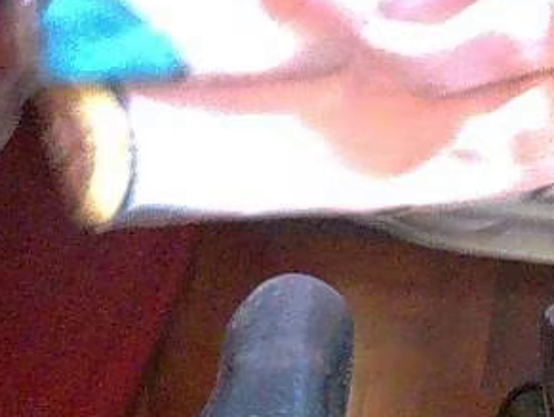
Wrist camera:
The picture puts the spot at pixel <499, 383> at a depth of 644 mm.
The picture puts the spot at pixel <98, 158> at a depth of 284 mm.
The picture puts the spot at pixel <469, 343> at a depth of 656 mm.
The picture puts the spot at pixel <461, 315> at a depth of 662 mm.
